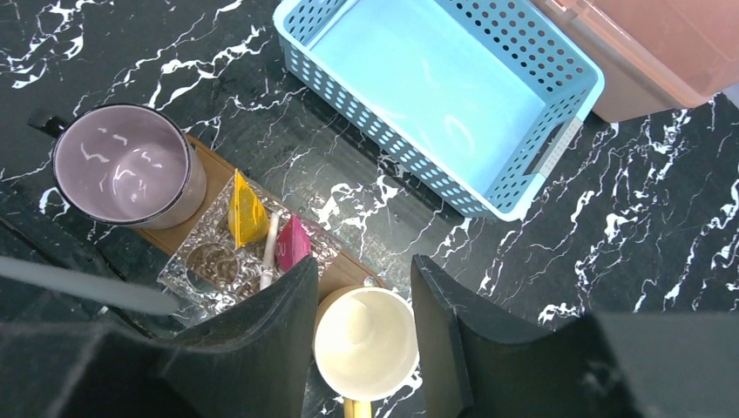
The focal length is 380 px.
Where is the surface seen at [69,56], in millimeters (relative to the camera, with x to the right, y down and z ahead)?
(-296, -154, 368)

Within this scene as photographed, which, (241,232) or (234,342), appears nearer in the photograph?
(234,342)

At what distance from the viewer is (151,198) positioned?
34.0cm

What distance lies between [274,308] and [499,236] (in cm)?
40.2

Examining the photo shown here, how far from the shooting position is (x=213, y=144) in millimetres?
390

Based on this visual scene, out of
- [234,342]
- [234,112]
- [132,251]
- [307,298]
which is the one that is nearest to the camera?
[234,342]

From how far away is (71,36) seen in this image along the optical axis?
370 millimetres

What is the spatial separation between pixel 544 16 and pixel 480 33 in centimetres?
8.0

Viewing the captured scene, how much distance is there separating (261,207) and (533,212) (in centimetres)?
34.3

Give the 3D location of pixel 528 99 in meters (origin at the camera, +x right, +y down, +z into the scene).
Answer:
(0.200, -0.143, 0.474)

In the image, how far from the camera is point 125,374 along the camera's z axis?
3.6 cm

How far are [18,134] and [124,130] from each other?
0.468ft

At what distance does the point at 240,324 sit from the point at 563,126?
41.3 cm

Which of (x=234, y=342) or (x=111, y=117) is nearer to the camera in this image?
(x=234, y=342)

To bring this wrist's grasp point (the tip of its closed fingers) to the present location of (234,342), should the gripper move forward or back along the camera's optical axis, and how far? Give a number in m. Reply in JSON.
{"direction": "back", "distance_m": 0.084}

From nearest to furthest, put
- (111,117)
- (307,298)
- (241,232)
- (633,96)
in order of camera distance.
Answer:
(307,298) → (241,232) → (111,117) → (633,96)

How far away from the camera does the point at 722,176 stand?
53.7 centimetres

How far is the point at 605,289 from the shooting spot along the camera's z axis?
47.5 centimetres

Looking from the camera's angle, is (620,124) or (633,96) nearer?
(633,96)

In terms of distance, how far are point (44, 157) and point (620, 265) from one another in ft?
2.152

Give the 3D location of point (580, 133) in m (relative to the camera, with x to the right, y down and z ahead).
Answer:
(0.276, -0.104, 0.491)

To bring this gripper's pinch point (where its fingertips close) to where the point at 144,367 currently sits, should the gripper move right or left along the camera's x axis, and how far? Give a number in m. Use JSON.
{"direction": "left", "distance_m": 0.021}

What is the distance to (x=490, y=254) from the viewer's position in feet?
1.459

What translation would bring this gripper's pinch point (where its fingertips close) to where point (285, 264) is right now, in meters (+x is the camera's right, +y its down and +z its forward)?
(-0.054, 0.015, 0.101)

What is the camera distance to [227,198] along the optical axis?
28.4cm

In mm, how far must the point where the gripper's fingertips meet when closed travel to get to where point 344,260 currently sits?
234

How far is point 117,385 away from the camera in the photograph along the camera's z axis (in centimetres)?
3.5
